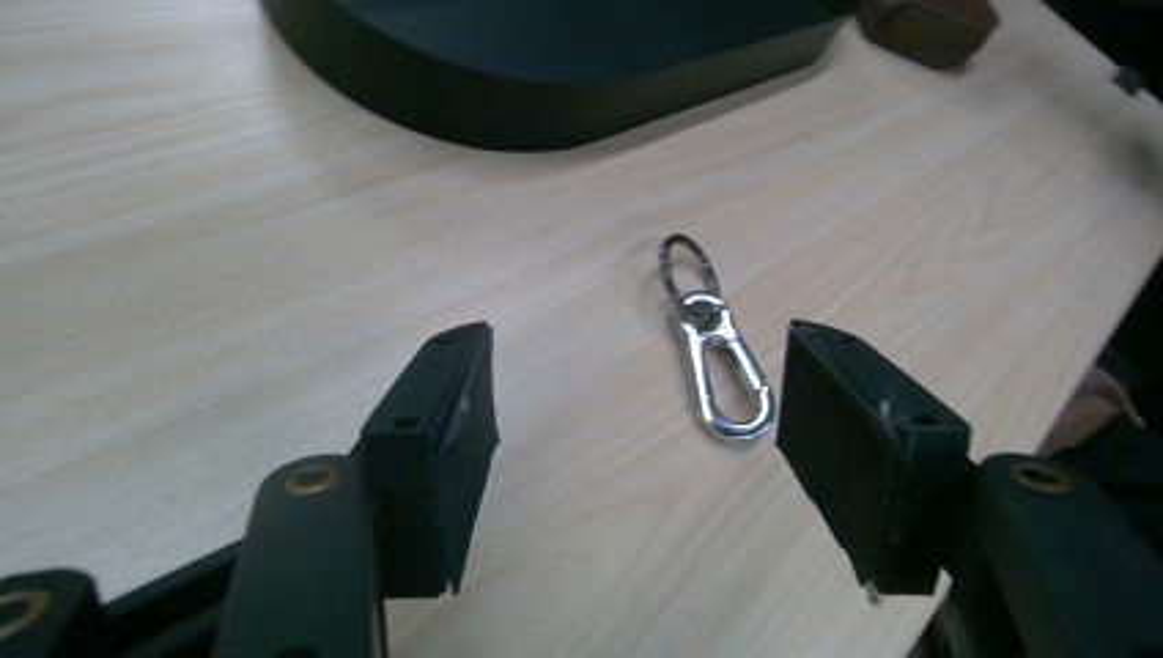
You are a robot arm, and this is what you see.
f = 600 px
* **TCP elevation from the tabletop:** 5.0 cm
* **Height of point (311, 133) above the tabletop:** 0.0 cm
